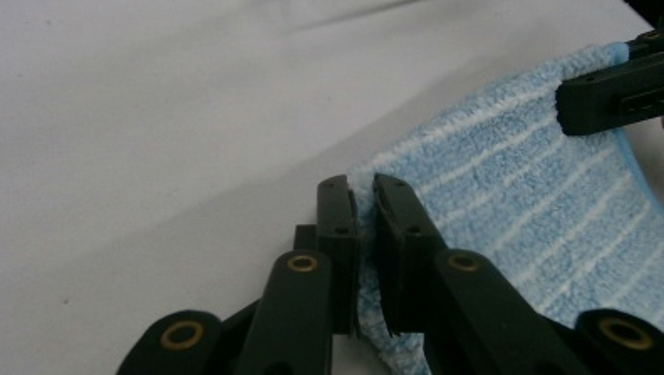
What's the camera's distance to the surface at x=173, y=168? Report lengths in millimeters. 112 mm
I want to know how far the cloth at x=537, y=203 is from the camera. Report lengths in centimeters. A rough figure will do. 13 cm
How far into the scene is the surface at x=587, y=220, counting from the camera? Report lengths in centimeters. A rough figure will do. 14 cm
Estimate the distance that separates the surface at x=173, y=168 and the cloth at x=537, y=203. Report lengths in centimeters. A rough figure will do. 12 cm
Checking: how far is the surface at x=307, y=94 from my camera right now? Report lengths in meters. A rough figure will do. 0.14 m
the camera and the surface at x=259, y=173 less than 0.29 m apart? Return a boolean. True
